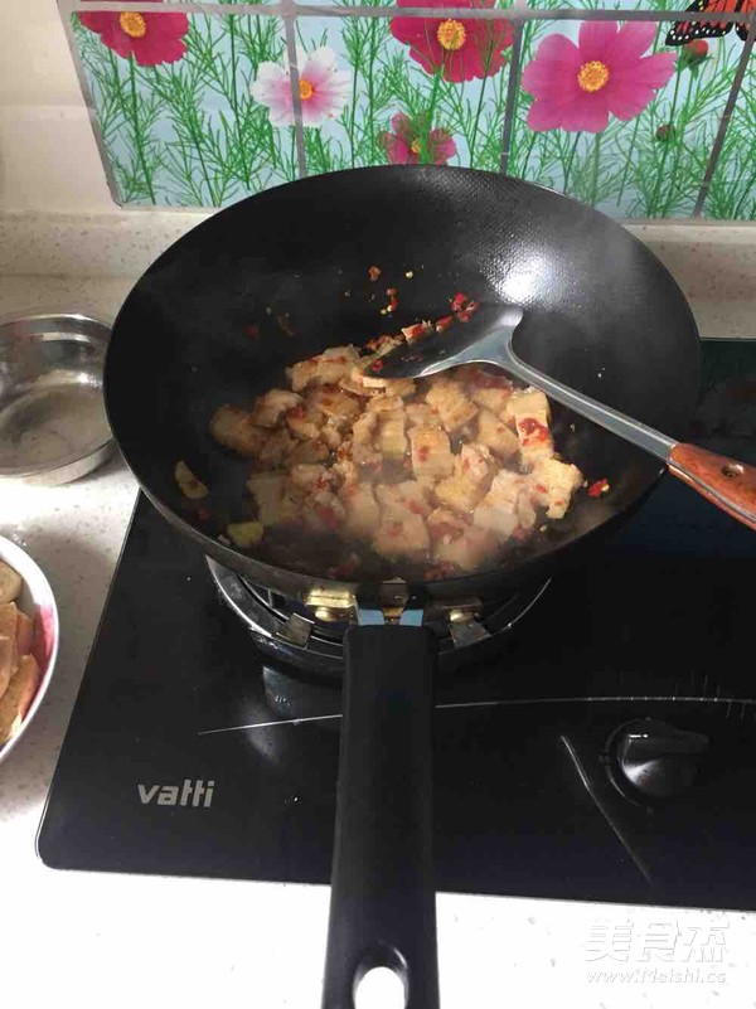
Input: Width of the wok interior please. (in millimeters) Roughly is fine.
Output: 341 millimeters
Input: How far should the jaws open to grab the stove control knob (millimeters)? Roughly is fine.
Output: 47 millimeters
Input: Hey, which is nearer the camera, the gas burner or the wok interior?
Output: the gas burner
